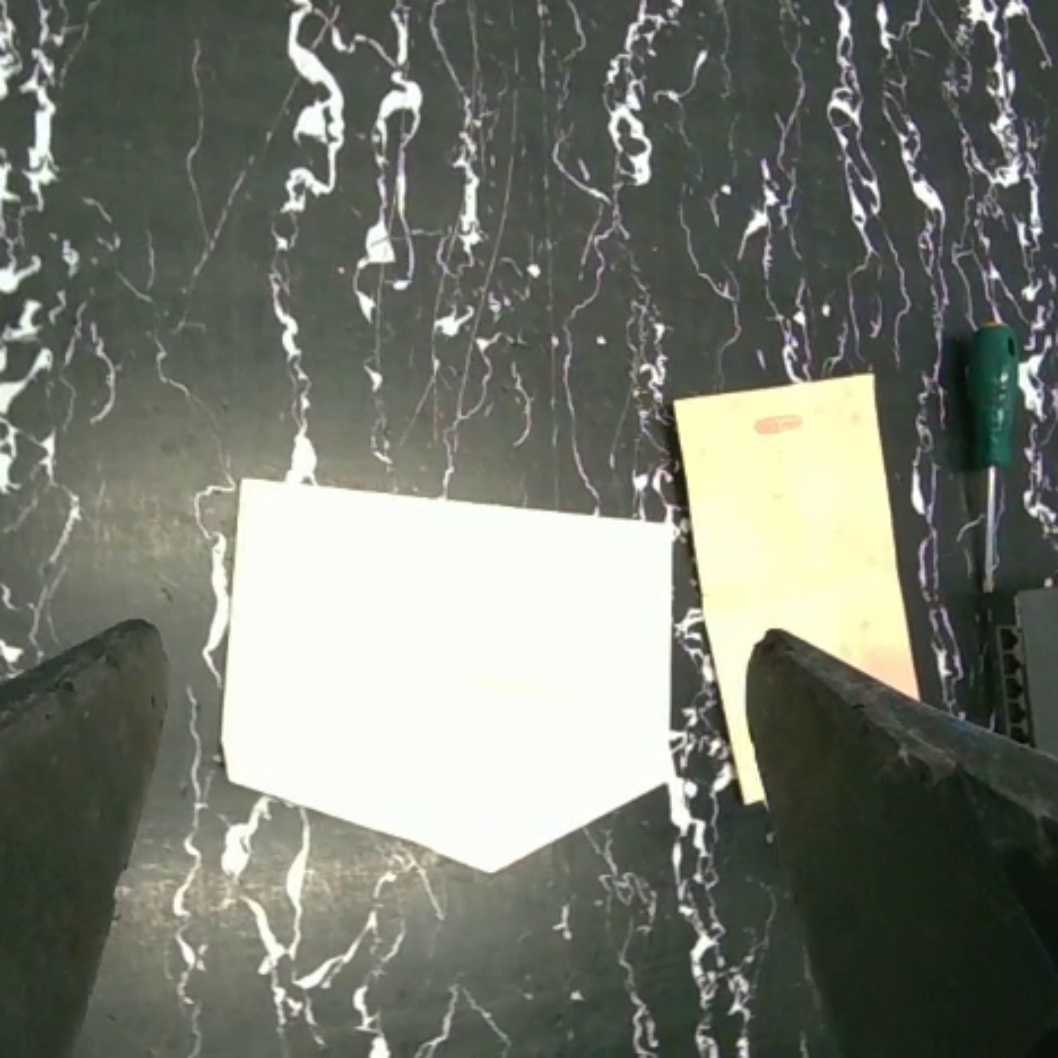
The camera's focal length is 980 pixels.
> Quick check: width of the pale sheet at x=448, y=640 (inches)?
Best guess: 6.0 in.
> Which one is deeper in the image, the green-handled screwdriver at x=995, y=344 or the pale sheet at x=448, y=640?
That would be the green-handled screwdriver.
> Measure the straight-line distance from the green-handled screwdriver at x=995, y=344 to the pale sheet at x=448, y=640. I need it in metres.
Around 0.388 m, point to point.
